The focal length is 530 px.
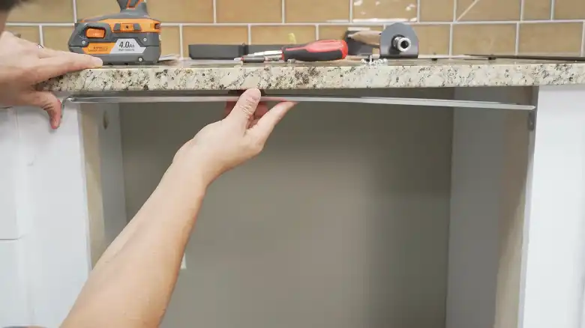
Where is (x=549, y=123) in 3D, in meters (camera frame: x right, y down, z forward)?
(0.29, -0.05, 0.59)

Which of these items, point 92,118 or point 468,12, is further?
point 468,12

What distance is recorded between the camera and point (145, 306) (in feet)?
1.46

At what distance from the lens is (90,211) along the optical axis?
2.09 feet

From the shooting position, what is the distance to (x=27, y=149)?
591 mm

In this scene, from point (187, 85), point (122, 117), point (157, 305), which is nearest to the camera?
point (157, 305)

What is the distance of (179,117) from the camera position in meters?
1.03

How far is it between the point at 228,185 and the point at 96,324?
65 cm

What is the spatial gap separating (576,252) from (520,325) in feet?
0.36

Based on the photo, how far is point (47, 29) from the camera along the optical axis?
1.05 metres

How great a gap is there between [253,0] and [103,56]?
0.49 meters

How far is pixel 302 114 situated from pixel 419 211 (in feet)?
1.04

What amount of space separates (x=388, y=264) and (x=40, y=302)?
2.30 feet

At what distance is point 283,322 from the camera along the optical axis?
44.4 inches

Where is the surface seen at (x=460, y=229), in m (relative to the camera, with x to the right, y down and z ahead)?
(0.32, 0.13, 1.01)

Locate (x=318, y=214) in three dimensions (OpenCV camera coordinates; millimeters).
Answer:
(53, 104, 1080)

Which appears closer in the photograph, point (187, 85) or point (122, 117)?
point (187, 85)

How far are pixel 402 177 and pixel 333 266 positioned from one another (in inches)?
9.3

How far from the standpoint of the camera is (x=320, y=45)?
0.65m

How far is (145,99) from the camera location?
0.59 metres

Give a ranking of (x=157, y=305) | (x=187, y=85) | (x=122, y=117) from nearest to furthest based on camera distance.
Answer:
(x=157, y=305)
(x=187, y=85)
(x=122, y=117)

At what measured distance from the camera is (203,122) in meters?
1.04

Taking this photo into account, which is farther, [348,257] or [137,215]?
[348,257]
